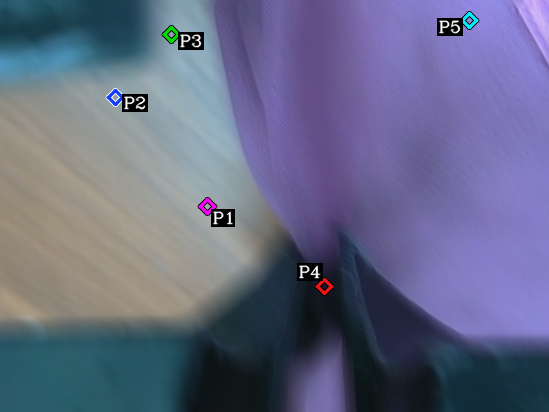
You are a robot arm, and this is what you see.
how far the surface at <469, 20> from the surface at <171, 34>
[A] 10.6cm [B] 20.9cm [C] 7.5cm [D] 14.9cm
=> C
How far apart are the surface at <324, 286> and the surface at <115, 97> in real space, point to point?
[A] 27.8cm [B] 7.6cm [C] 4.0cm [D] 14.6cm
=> B
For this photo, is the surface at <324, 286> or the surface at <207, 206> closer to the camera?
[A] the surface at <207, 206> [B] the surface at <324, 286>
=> B
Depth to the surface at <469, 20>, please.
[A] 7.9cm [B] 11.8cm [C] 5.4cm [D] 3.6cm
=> B
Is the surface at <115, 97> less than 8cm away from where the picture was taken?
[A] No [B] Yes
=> A
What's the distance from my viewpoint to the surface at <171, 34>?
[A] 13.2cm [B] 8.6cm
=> A
